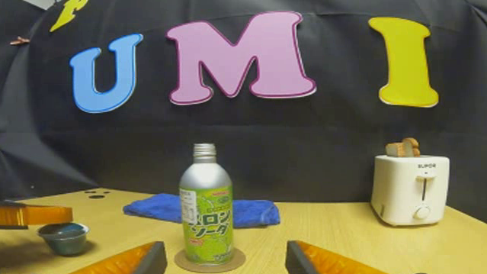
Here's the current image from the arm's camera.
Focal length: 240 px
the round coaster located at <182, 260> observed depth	32.0 cm
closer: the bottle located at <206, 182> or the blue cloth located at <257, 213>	the bottle
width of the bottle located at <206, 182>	6.2 cm
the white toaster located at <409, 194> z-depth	34.8 cm
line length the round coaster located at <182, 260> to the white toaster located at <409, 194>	41.4 cm
